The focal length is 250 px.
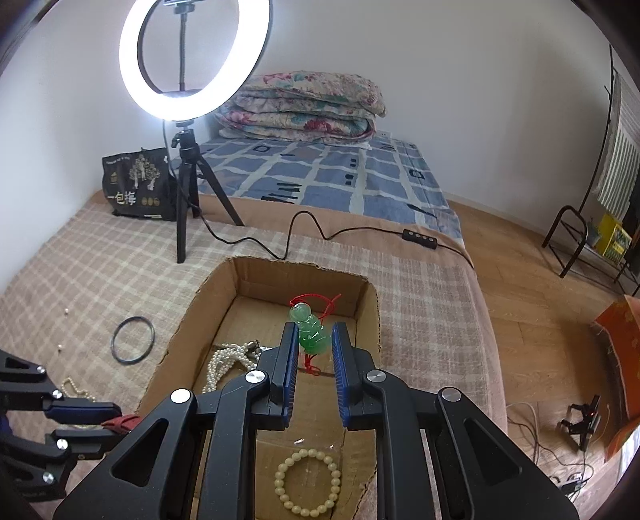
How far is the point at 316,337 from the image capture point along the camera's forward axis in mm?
135

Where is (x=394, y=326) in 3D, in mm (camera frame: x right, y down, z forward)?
(97, 74, 285)

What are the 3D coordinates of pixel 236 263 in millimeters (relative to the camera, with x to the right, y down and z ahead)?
(-90, -3, 272)

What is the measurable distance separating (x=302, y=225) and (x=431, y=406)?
1.290 ft

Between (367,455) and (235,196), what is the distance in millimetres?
556

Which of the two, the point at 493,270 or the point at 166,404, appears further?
the point at 493,270

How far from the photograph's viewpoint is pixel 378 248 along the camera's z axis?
398 millimetres

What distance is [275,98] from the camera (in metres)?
0.84

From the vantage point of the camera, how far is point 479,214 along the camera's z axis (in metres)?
1.32

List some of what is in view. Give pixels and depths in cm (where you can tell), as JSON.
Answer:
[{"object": "green jade pendant", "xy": [310, 329], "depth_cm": 13.5}, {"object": "pearl necklace", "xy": [74, 388]}, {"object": "black bag", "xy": [135, 184], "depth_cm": 39.0}, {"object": "ring light tripod", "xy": [187, 180]}]

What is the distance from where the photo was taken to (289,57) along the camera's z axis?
103.8 cm

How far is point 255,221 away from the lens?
436 mm

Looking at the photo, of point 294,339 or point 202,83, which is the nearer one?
point 294,339

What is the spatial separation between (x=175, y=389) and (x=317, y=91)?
0.99 meters

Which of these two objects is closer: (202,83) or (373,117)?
(202,83)

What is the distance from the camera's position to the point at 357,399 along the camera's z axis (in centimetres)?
7.2

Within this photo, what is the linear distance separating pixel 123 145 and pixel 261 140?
22.88 inches

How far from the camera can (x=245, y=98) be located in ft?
2.76
